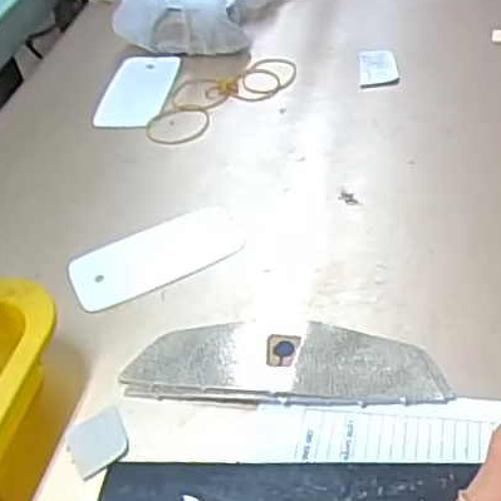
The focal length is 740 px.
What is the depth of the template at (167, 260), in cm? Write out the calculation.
Edge pixels: (73, 291), (239, 223)
Physical size ≈ 11.4 cm
Size in the image = √((239 − 73)² + (291 − 223)²) = 179 px
Distance = focal length × physical size ÷ size in the image = 740 × 11.4 ÷ 179 = 47.1 cm
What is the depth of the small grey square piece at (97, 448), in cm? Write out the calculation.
Edge pixels: (70, 458), (125, 428)
Physical size ≈ 3.1 cm
Size in the image = √((125 − 70)² + (458 − 428)²) = 63 px
Distance = focal length × physical size ÷ size in the image = 740 × 3.1 ÷ 63 = 36.4 cm
